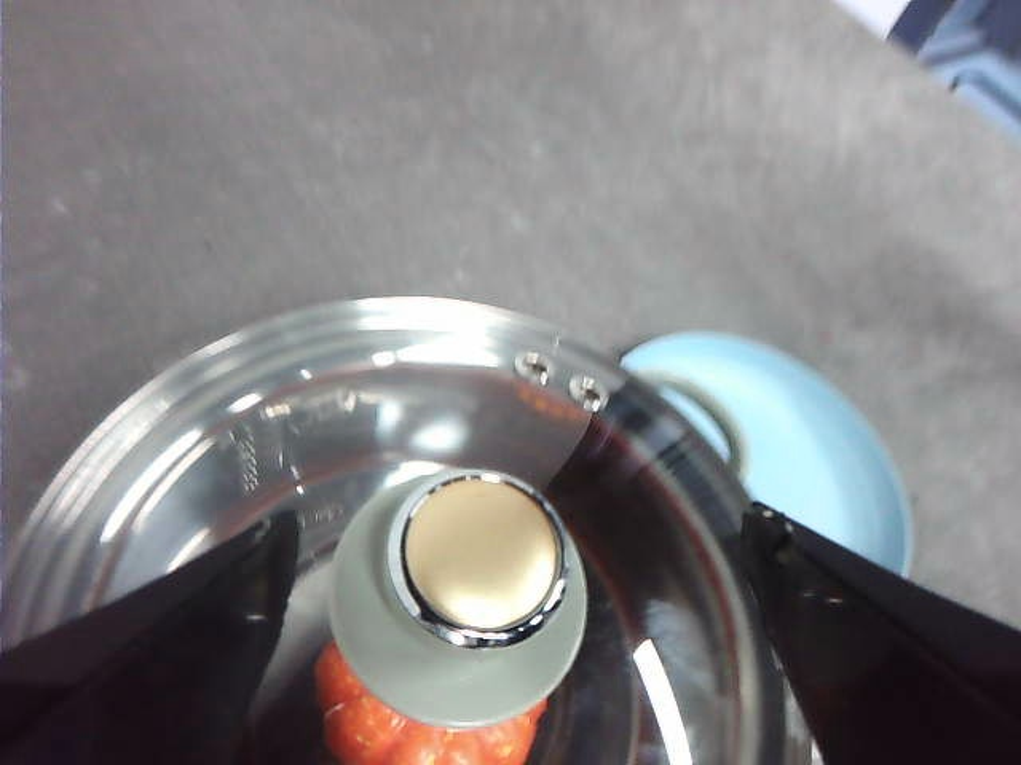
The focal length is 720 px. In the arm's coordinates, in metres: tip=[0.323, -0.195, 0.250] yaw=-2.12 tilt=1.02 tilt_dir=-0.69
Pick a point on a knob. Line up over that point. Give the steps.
Knob: at (479, 557)
Where the gripper would land: (477, 621)
Offset right in the image ≈ 0.000 m
Offset up in the image ≈ 0.015 m
Image right, in the arm's axes = (cos(yaw), sin(yaw)) = (cos(-2.12), sin(-2.12)) = (-0.522, -0.853)
Image up, in the arm's axes = (-sin(yaw), cos(yaw)) = (0.853, -0.522)
Move = offset right × image right + offset up × image up = 0.000 × (-0.522, -0.853) + 0.015 × (0.853, -0.522) = (0.013, -0.008) m
Goal = tip + move = (0.323, -0.195) + (0.013, -0.008) = (0.336, -0.203) m
Length of the move = √(0.013² + (-0.008)²) = 0.015 m
Lined up to begin with (within 0.02 m)? 0.015 < 0.02, so yes
